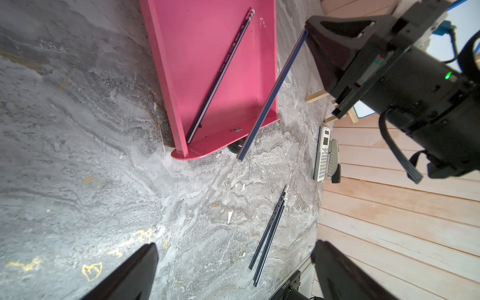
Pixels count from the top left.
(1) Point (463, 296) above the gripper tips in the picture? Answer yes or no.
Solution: no
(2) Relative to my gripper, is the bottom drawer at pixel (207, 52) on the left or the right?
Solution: left
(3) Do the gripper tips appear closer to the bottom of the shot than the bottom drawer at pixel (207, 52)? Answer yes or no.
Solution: yes
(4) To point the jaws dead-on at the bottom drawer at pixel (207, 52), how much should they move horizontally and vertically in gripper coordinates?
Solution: left 0.031 m; up 0.098 m
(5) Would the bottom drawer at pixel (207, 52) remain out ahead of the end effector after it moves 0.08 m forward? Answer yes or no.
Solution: yes
